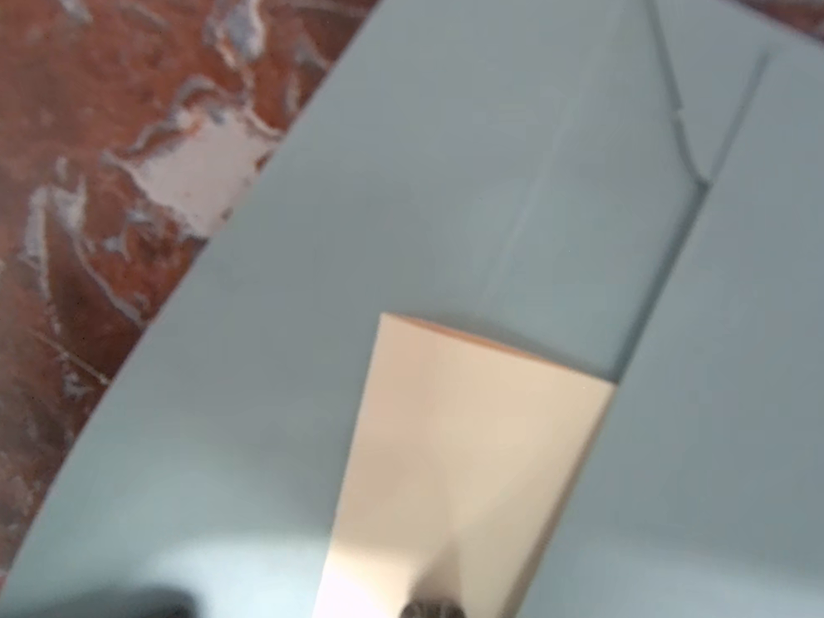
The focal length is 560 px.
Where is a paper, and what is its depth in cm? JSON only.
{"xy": [476, 419], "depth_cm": 7.8}
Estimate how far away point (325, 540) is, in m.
0.09
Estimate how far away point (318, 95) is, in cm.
6.6
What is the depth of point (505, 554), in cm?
8.6
